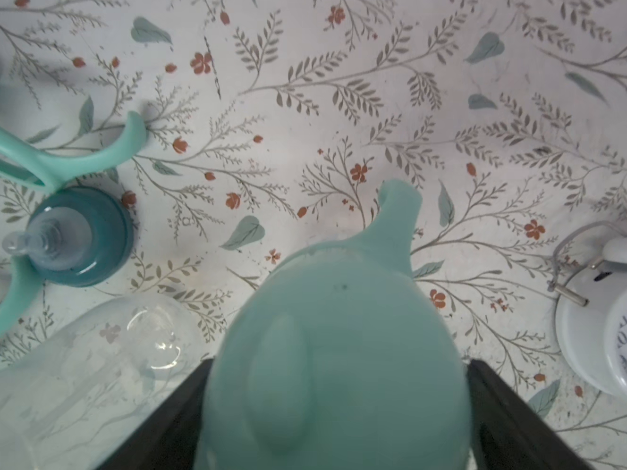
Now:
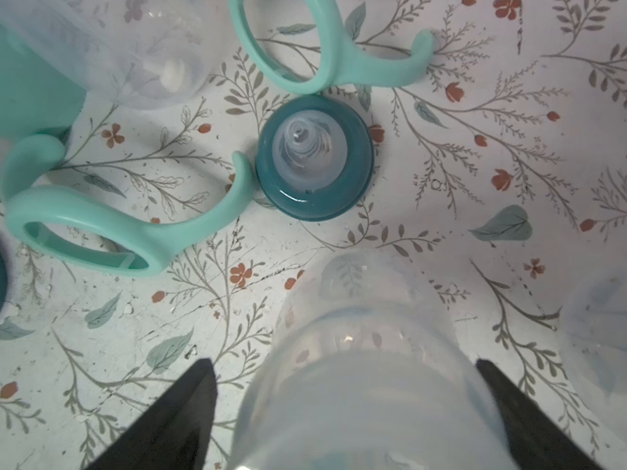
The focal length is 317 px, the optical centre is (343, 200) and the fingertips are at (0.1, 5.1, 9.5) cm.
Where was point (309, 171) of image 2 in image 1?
[64, 254]
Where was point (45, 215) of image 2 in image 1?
out of view
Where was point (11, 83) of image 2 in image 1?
out of view
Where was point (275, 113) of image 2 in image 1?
[32, 216]
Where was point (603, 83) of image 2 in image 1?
[288, 100]
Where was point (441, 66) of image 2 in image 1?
[164, 128]
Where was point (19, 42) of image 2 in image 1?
out of view
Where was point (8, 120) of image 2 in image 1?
out of view
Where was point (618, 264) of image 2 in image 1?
[330, 232]
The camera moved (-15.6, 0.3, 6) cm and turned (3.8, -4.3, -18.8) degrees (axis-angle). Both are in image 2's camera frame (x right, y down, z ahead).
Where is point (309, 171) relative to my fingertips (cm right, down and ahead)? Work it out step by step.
Same point in image 1: (64, 254)
Lens distortion: small
With the camera's turn undone = (64, 254) rotated by (-3.8, 4.3, 18.8) degrees = (97, 187)
Disparity in x = 97 − 309 = -212 px
Pixels from centre = 97 − 343 = -246 px
Depth = (focal length × move right − pixels from centre × move ahead) ÷ disparity = (317 × (-15.6) − (-246) × 6) ÷ (-212) = (-4945.2 − (-1476)) ÷ (-212) = -3469.2 ÷ (-212) = 16.4 cm
Right of the camera = (x − centre x) × depth ÷ focal length = (309 − 343) × 16.4 ÷ 317 = -1.8 cm
Down from the camera = (y − centre y) × depth ÷ focal length = (171 − 200) × 16.4 ÷ 317 = -1.5 cm
Offset = (right, down, depth) − fingertips = (-1.8, -1.5, 16.4) − (0.1, 5.1, 9.5) = (-1.9, -6.6, 6.9) cm
Between the fingers? no
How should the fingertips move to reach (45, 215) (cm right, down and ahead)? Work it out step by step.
Same point in image 1: out of view, so can't triangulate
Depth ≈ 13.2 cm
Right of the camera = (x − centre x) × depth ÷ focal length = (45 − 343) × 13.2 ÷ 317 = -12.4 cm
Down from the camera = (y − centre y) × depth ÷ focal length = (215 − 200) × 13.2 ÷ 317 = 0.6 cm
Offset = (right, down, depth) − fingertips = (-12.4, 0.6, 13.2) − (0.1, 5.1, 9.5) = (-12.5, -4.5, 3.7) cm
Between the fingers? no
